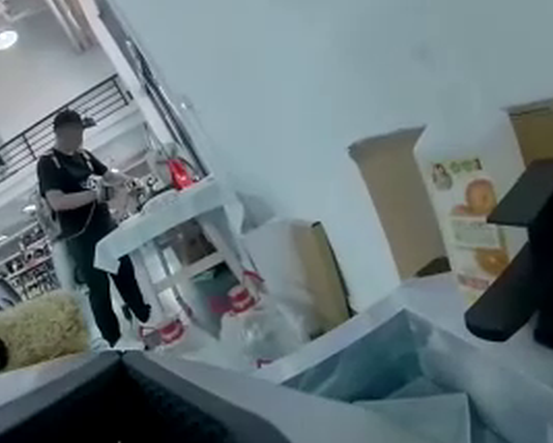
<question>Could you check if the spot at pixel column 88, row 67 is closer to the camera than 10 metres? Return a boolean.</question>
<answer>True</answer>
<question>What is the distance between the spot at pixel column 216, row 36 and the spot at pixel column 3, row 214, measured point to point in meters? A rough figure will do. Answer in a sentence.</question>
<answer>The Euclidean distance from the spot at pixel column 216, row 36 to the spot at pixel column 3, row 214 measures 5.7 metres.</answer>
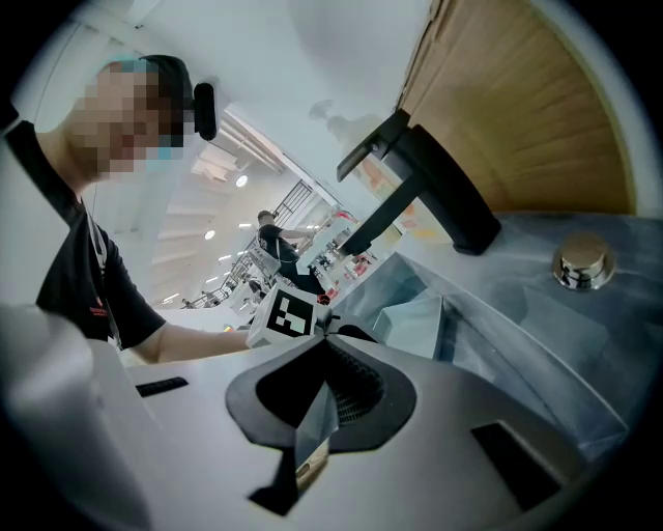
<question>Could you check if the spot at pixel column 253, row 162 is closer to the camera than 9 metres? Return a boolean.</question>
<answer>True</answer>
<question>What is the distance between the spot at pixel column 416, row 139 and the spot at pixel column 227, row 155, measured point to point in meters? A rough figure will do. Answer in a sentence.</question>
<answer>The Euclidean distance from the spot at pixel column 416, row 139 to the spot at pixel column 227, row 155 measures 6.2 metres.</answer>
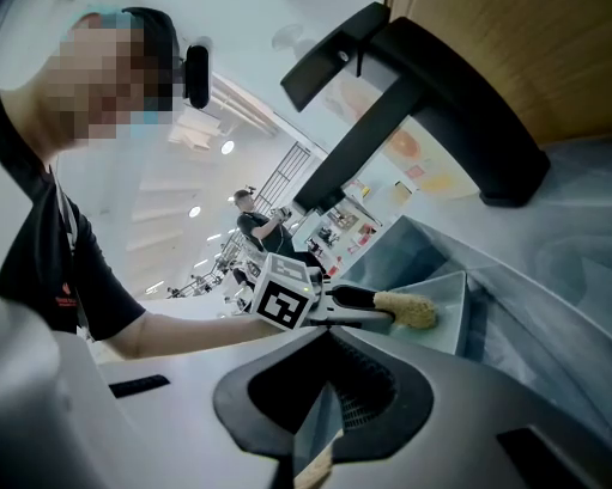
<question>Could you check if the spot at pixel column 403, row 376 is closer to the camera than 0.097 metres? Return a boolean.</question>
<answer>True</answer>
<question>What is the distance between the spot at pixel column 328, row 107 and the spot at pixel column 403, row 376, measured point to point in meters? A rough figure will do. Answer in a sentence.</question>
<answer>The Euclidean distance from the spot at pixel column 328, row 107 to the spot at pixel column 403, row 376 measures 0.3 metres.</answer>
